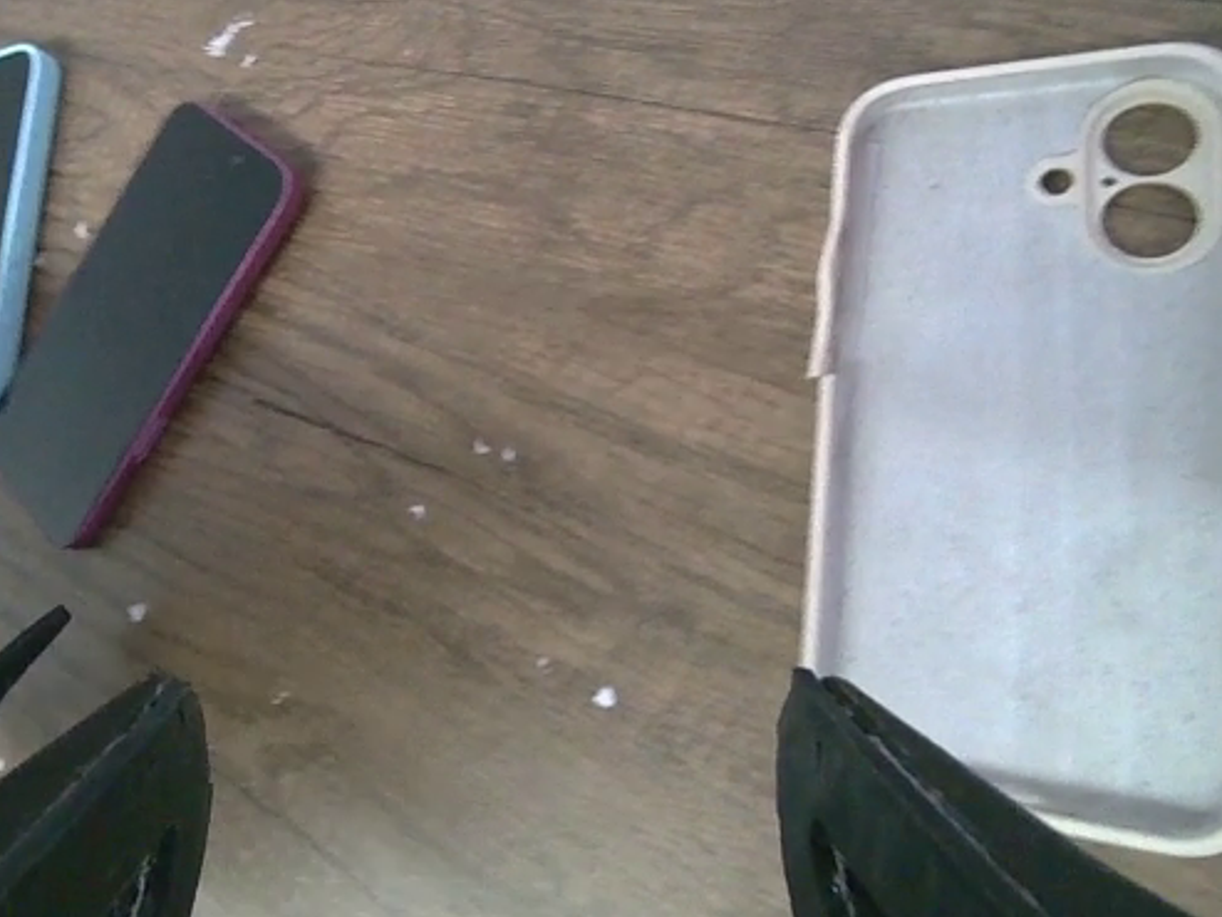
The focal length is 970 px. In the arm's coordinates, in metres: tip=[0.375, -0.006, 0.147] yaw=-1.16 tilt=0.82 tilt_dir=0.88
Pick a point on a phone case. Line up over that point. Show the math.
Phone case: at (1037, 573)
Where the gripper would land: (760, 695)
Offset right in the image ≈ 0.056 m
Offset up in the image ≈ 0.024 m
Image right, in the arm's axes = (cos(yaw), sin(yaw)) = (cos(-1.16), sin(-1.16)) = (0.399, -0.917)
Image up, in the arm's axes = (-sin(yaw), cos(yaw)) = (0.917, 0.399)
Move = offset right · image right + offset up · image up = 0.056 · (0.399, -0.917) + 0.024 · (0.917, 0.399) = (0.044, -0.042) m
Target = tip + move = (0.375, -0.006) + (0.044, -0.042) = (0.419, -0.048) m
Length of the move = √(0.044² + (-0.042)²) = 0.061 m
Lined up before the move (within 0.02 m)? 0.061 ≥ 0.02, so no
